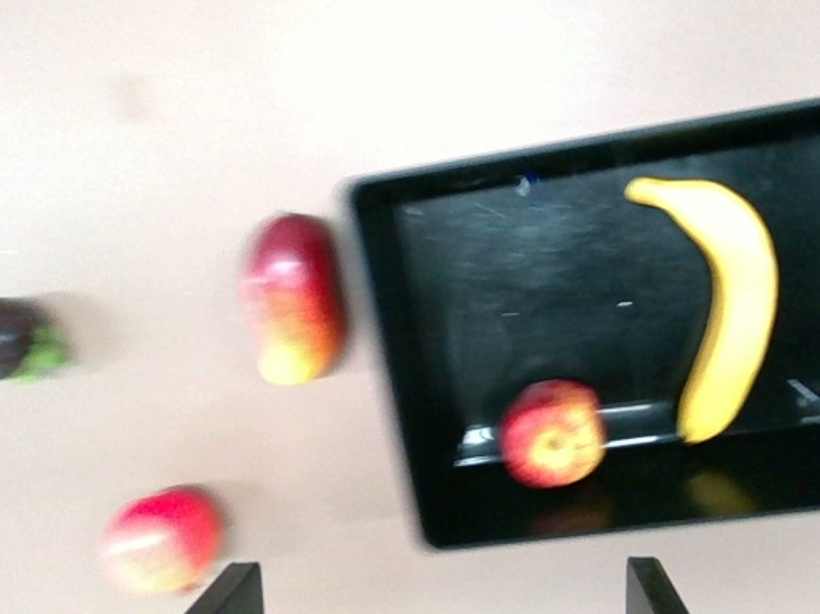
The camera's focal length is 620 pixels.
the dark red-and-orange mango-like fruit at (295,301) maximum length ... 11.4 cm
the dark red-and-orange mango-like fruit at (295,301) measured width ... 6.4 cm
3D dist the banana at (736,310) to the dark red-and-orange mango-like fruit at (295,301) ... 29.1 cm
the small dark fruit at (8,339) depth (from camera) ... 44.4 cm
the dark red-and-orange mango-like fruit at (295,301) observed depth ... 40.6 cm
viewer distance to the banana ... 40.6 cm
the red pomegranate depth value ... 46.4 cm
